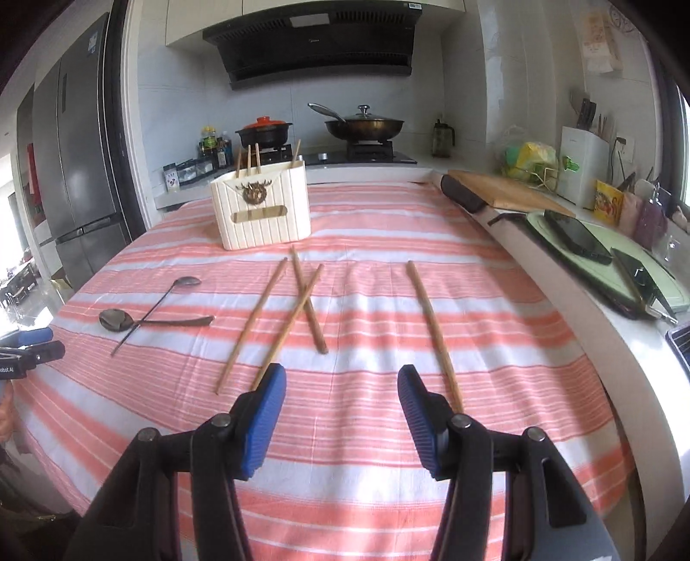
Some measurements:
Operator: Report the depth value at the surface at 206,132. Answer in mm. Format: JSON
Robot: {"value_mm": 1054}
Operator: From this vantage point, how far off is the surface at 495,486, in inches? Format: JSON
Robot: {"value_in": 4.9}
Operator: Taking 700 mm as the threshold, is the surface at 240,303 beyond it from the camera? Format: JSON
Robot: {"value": false}
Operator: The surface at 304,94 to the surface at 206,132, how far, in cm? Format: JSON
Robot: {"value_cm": 54.5}
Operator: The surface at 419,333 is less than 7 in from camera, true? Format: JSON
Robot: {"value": false}
